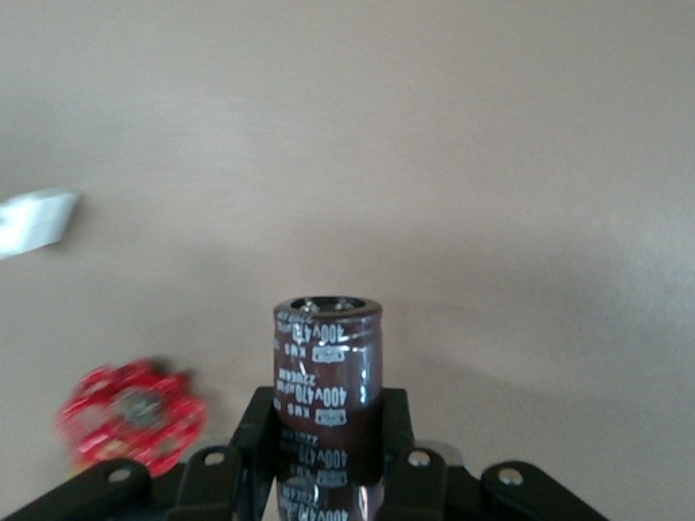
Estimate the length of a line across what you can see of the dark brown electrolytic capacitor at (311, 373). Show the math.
Physical size ~ 2.8 cm
Endpoints: (274, 373), (381, 373)
Size in the image = 381 - 274 = 107 px
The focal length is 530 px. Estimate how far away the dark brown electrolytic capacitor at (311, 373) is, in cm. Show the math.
Depth = focal length * physical size / size in the image = 530 * 2.8 / 107 = 13.9 cm
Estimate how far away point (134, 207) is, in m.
0.226
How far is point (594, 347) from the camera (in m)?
0.224
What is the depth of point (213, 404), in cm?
23.0
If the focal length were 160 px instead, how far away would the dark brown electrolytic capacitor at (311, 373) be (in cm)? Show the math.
Depth = focal length * physical size / size in the image = 160 * 2.8 / 107 = 4.2 cm
